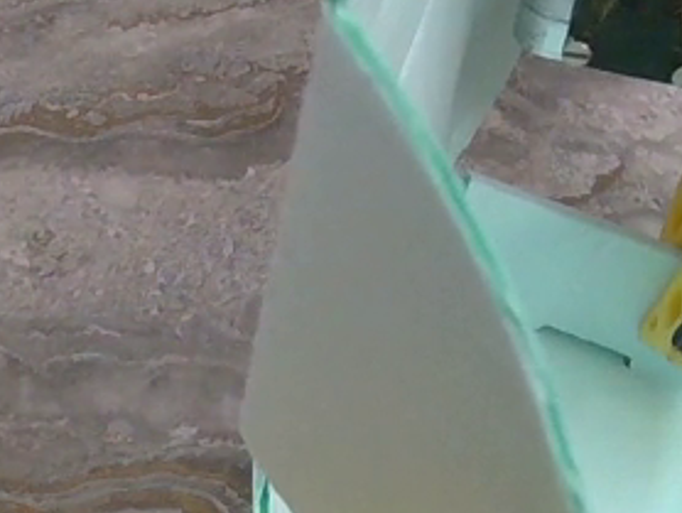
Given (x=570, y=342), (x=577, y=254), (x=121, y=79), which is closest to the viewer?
(x=577, y=254)

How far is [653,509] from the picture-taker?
0.242 meters

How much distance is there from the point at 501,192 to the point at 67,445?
120mm

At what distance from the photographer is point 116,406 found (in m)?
0.227

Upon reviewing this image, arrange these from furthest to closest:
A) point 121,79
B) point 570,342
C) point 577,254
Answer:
point 121,79 → point 570,342 → point 577,254

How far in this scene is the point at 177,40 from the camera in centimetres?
30.9

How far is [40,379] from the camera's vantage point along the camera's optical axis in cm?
22.6

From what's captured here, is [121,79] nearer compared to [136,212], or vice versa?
[136,212]

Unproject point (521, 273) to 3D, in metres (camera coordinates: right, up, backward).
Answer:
(0.046, -0.004, -0.254)

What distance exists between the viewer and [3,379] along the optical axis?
223 millimetres

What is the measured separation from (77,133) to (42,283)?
0.054m

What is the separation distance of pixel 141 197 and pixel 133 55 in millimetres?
59

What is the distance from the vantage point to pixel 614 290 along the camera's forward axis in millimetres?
251

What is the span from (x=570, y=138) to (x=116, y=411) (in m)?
0.180

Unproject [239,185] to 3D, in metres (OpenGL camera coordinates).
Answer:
(-0.030, 0.021, -0.278)

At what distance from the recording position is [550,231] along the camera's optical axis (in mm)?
243

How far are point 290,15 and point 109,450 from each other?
0.563 ft

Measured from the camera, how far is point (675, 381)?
265 mm

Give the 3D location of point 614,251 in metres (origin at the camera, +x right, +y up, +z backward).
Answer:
(0.066, 0.001, -0.242)

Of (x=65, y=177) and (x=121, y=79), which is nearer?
(x=65, y=177)

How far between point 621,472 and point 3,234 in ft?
0.556

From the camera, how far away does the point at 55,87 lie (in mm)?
284
